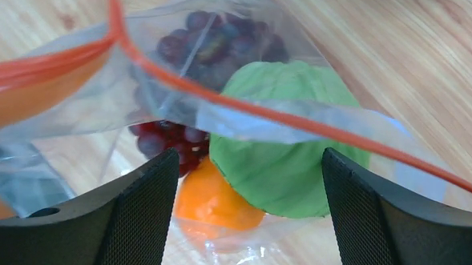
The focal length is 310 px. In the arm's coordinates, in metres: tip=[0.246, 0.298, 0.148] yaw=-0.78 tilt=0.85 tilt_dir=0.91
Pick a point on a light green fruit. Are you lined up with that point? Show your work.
Light green fruit: at (278, 177)
Spot straight below the gripper: (250, 158)
Error right in the image ≈ 0.013 m
Error up in the image ≈ -0.009 m
Image right, in the arm's axes = (cos(yaw), sin(yaw)) = (cos(-0.78), sin(-0.78)) = (0.711, -0.703)
Image up, in the arm's axes = (-sin(yaw), cos(yaw)) = (0.703, 0.711)
Move = error right × image right + error up × image up = 0.013 × (0.711, -0.703) + (-0.009) × (0.703, 0.711) = (0.003, -0.016) m
Target = tip + move = (0.246, 0.298) + (0.003, -0.016) = (0.249, 0.282) m
Distance to move = √(0.003² + (-0.016)²) = 0.016 m
Lined up (within 0.02 m)? 0.016 < 0.02, so yes
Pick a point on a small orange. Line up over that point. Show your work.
Small orange: at (212, 209)
Spot straight below the gripper: (250, 158)
Error right in the image ≈ -0.036 m
Error up in the image ≈ -0.046 m
Image right, in the arm's axes = (cos(yaw), sin(yaw)) = (cos(-0.78), sin(-0.78)) = (0.711, -0.703)
Image up, in the arm's axes = (-sin(yaw), cos(yaw)) = (0.703, 0.711)
Move = error right × image right + error up × image up = -0.036 × (0.711, -0.703) + (-0.046) × (0.703, 0.711) = (-0.058, -0.007) m
Target = tip + move = (0.246, 0.298) + (-0.058, -0.007) = (0.188, 0.291) m
Distance to move = √((-0.058)² + (-0.007)²) = 0.058 m
Lined up before the move (within 0.02 m)? 0.058 ≥ 0.02, so no
